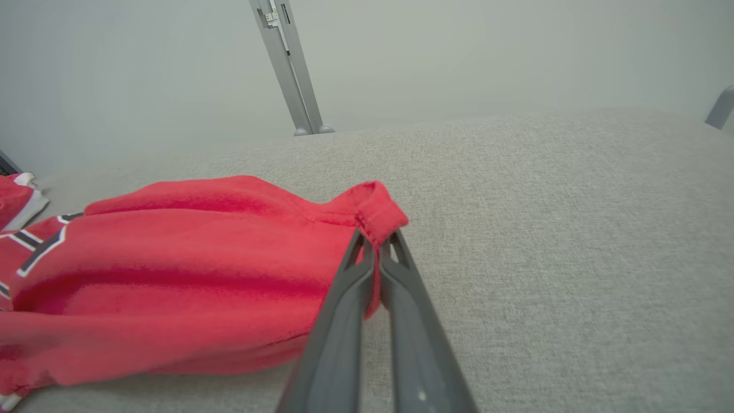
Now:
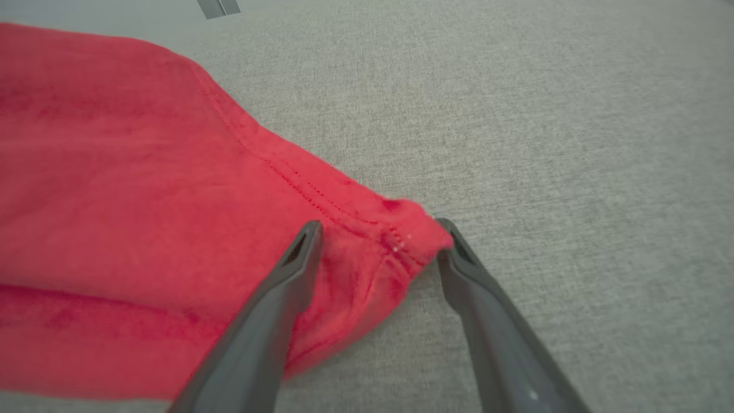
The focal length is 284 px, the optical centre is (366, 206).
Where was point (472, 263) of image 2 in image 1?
on the gripper
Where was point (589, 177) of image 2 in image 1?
[632, 375]
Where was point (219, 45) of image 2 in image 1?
[316, 178]
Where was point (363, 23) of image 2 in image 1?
[433, 174]
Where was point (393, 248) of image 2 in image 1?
moved
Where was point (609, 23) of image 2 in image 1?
[655, 199]
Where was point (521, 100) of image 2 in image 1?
[573, 281]
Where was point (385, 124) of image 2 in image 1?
[454, 290]
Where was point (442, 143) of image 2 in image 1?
[504, 319]
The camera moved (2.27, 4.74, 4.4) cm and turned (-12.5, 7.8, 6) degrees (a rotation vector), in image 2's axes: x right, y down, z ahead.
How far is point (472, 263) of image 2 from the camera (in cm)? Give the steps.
Match in image 1: it moves with the camera, so can't triangulate
Depth: about 8.5 cm
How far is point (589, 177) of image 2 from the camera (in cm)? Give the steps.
Match in image 1: (632, 375)
Lens distortion: too large to triangulate
Depth: about 11.1 cm
